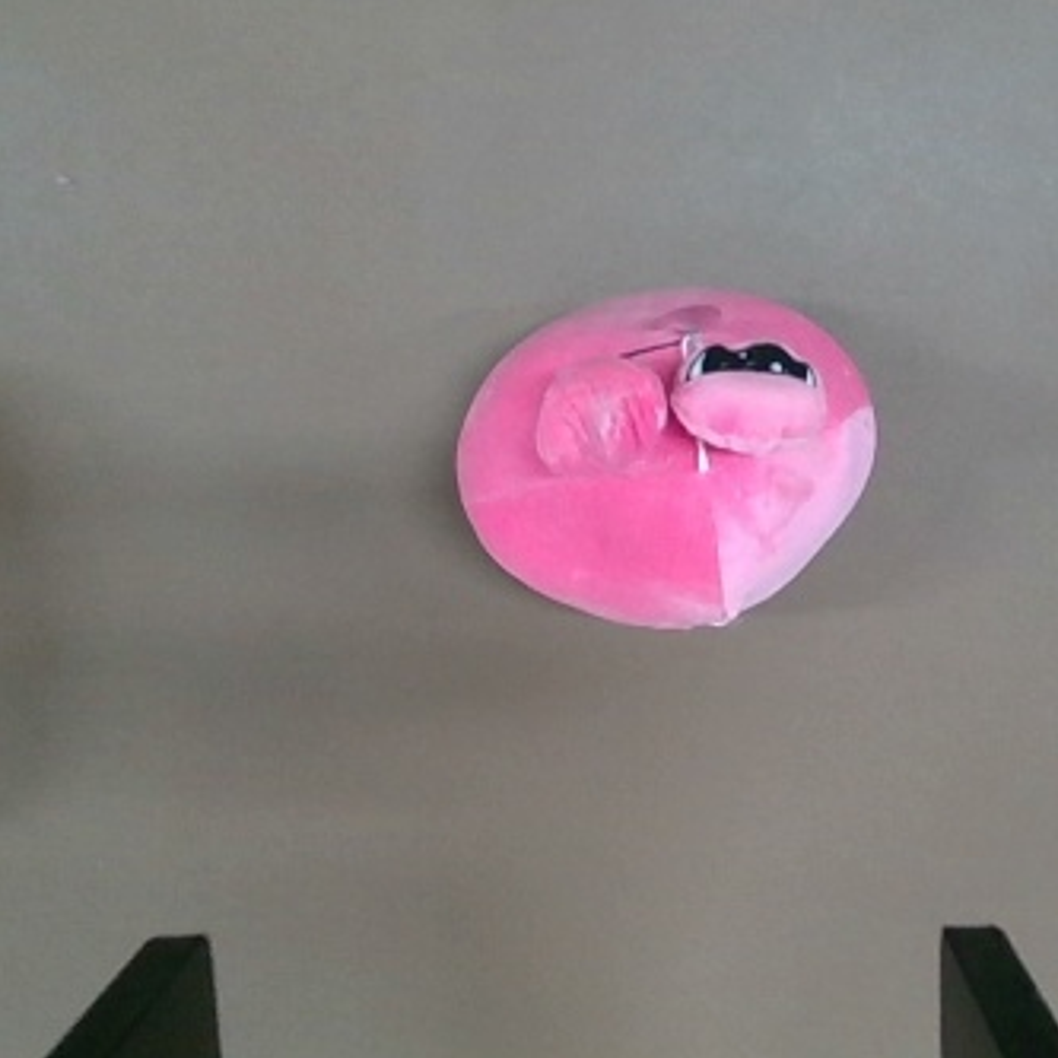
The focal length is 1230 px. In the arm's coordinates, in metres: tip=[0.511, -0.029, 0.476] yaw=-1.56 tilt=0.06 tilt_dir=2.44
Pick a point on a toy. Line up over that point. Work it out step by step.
Toy: pixel (671, 490)
Where the gripper would land: (659, 524)
Offset right in the picture ≈ 0.005 m
Offset up in the picture ≈ 0.015 m
Picture right, in the arm's axes = (cos(yaw), sin(yaw)) = (cos(-1.56), sin(-1.56)) = (0.011, -1.000)
Picture up, in the arm's axes = (-sin(yaw), cos(yaw)) = (1.000, 0.011)
Move = offset right × picture right + offset up × picture up = 0.005 × (0.011, -1.000) + 0.015 × (1.000, 0.011) = (0.015, -0.005) m
Goal = tip + move = (0.511, -0.029) + (0.015, -0.005) = (0.526, -0.034) m
Length of the move = √(0.015² + (-0.005)²) = 0.016 m
Lined up already (within 0.02 m)? 0.016 < 0.02, so yes
